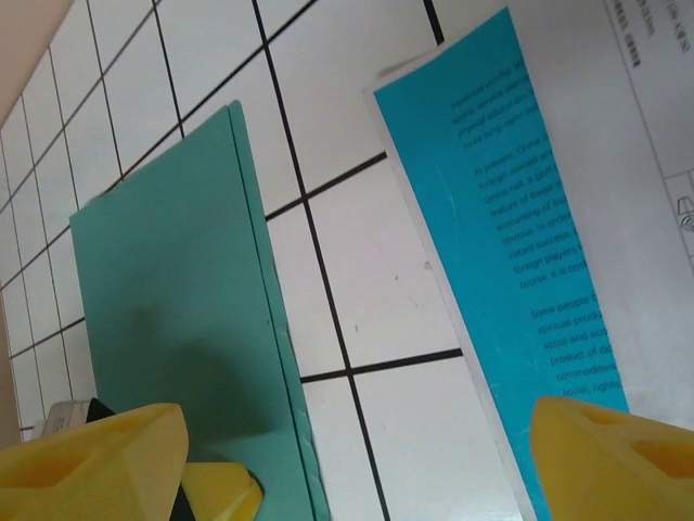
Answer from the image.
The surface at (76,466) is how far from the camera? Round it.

0.07 metres

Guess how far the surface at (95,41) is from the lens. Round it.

0.40 metres

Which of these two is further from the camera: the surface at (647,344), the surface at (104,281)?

the surface at (104,281)

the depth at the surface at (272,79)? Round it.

0.26 metres

